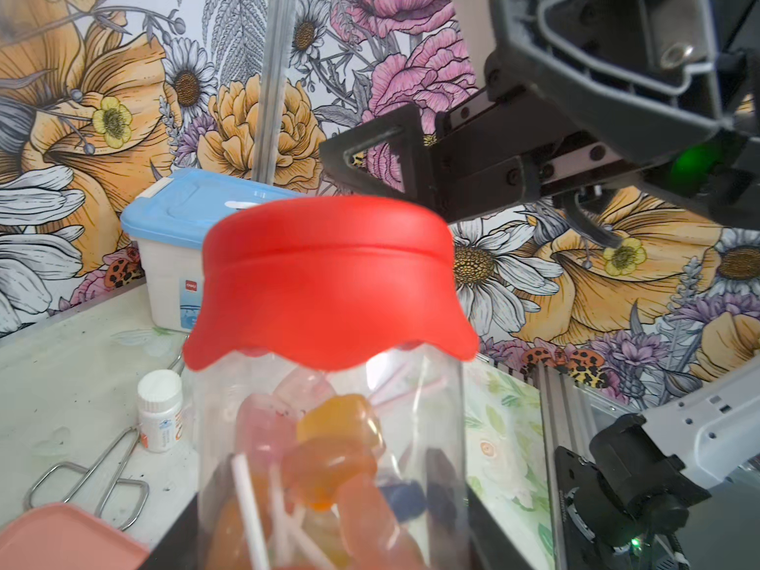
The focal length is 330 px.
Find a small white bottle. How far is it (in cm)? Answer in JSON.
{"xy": [160, 385], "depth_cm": 35.0}
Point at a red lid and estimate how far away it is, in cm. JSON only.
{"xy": [331, 275], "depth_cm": 6.3}
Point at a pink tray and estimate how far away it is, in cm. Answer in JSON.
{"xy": [56, 549], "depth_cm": 28.7}
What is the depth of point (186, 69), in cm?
55.6
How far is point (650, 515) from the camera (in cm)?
33.8
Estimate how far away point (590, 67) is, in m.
0.096
